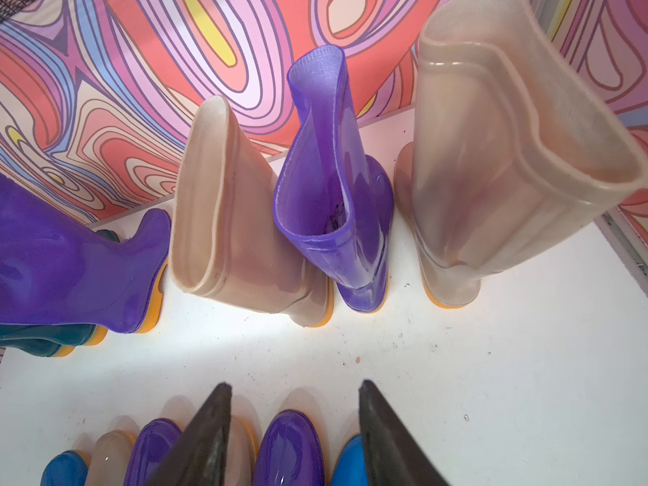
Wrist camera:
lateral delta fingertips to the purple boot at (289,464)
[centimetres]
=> left by 0.8 centimetres
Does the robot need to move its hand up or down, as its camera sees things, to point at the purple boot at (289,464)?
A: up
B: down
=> B
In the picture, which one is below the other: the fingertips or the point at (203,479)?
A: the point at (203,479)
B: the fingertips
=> A
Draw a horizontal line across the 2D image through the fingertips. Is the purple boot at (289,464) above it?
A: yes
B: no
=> B
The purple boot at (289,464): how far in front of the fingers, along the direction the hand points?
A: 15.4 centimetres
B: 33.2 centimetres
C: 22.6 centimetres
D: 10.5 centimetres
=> D
